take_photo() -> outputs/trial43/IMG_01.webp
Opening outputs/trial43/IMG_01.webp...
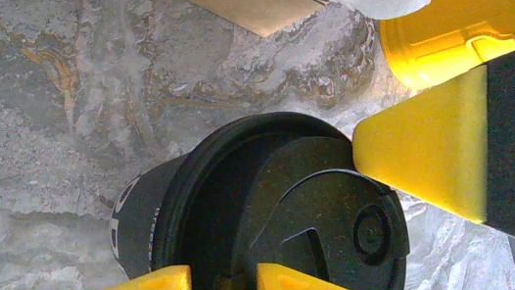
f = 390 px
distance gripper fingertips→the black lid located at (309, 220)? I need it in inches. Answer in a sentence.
The distance from the fingertips to the black lid located at (309, 220) is 1.2 inches.
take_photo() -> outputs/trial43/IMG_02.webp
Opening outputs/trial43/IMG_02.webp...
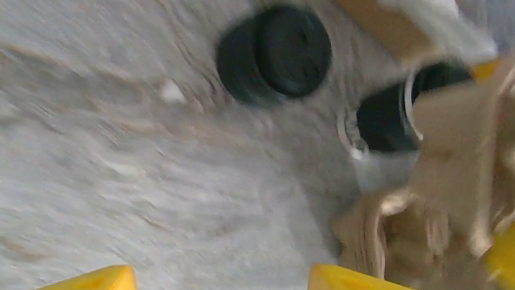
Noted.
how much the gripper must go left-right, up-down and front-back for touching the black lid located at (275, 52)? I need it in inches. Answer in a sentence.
To touch the black lid located at (275, 52), the robot must shift its gripper 1.7 inches to the right, 0.1 inches up and 9.7 inches forward.
